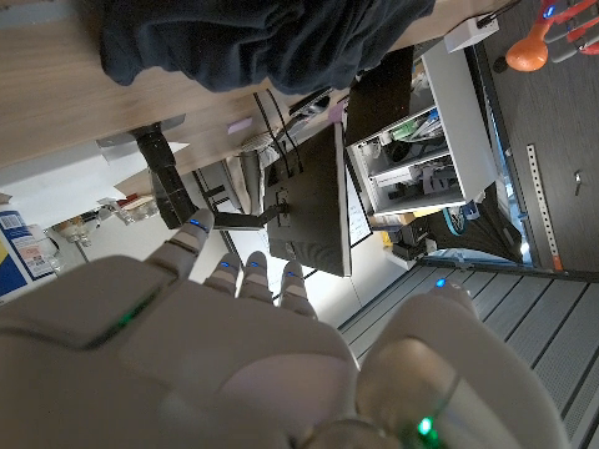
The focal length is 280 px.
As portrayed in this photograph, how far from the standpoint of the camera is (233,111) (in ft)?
2.161

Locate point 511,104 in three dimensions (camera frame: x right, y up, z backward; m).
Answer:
(1.398, 0.734, -1.772)

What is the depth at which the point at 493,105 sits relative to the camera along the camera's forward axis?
72.39 inches

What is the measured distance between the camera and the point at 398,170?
234.1cm

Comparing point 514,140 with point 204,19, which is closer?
point 204,19

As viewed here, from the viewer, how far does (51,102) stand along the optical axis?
0.308 metres

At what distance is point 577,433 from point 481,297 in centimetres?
101.7

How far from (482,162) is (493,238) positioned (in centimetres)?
60.3

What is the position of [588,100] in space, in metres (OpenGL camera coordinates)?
(1.627, 0.646, -1.490)

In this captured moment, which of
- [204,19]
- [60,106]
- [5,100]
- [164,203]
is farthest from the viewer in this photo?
[164,203]

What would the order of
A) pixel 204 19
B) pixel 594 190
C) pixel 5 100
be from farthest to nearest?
pixel 594 190, pixel 5 100, pixel 204 19

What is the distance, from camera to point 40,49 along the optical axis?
0.238m

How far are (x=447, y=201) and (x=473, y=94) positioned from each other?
0.699 m

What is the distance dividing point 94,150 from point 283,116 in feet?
1.908

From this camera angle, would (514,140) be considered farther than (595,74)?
Yes

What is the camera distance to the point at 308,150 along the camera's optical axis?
0.825m

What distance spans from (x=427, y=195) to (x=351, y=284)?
1.033 meters

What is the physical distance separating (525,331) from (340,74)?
7.424 ft

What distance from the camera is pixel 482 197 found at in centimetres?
202.1

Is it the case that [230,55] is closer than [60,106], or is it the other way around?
[230,55]

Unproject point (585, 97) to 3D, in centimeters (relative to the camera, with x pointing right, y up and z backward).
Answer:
(161.5, 66.0, -149.4)

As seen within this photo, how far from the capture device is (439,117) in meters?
1.836

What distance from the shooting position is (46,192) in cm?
56.5
